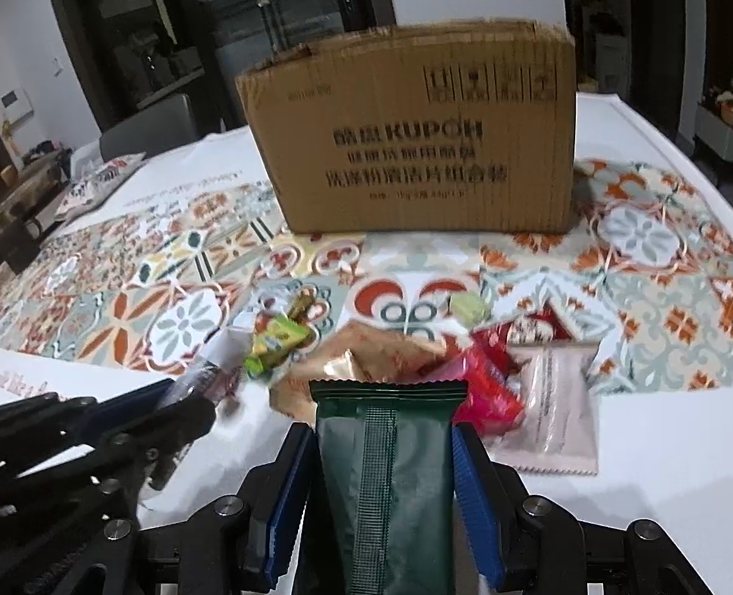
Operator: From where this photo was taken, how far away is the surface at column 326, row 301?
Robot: About 271 millimetres.
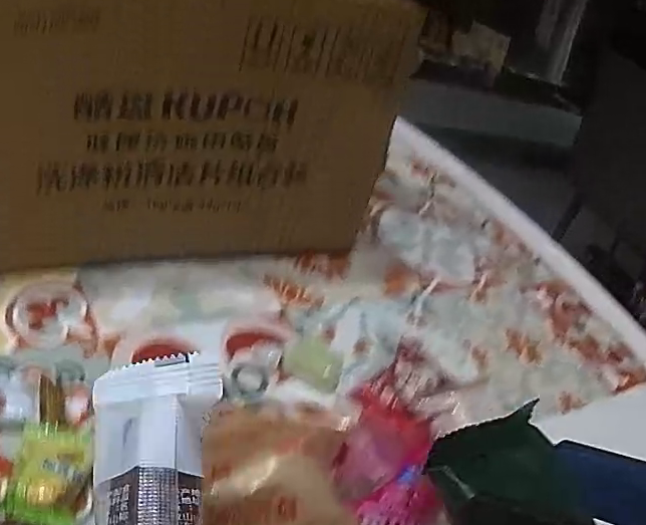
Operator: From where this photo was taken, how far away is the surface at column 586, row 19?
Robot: About 3025 millimetres.
